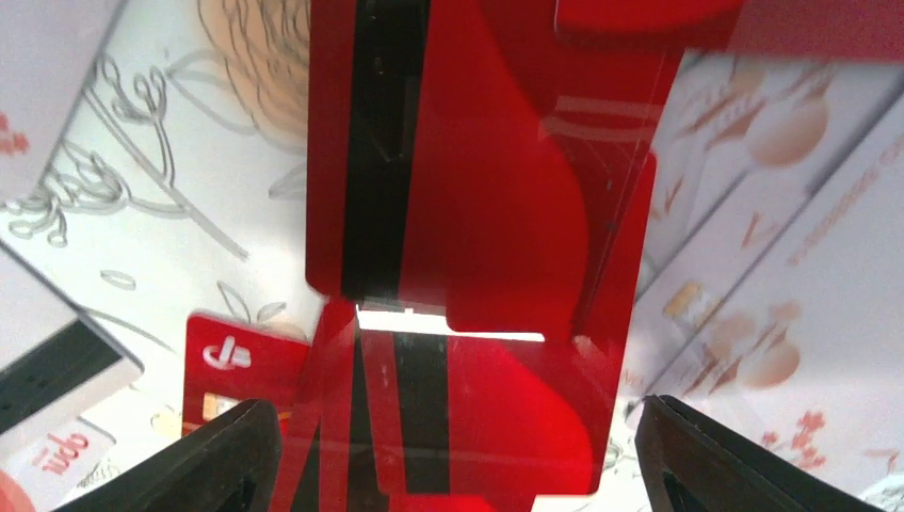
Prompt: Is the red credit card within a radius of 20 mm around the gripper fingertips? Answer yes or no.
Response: No.

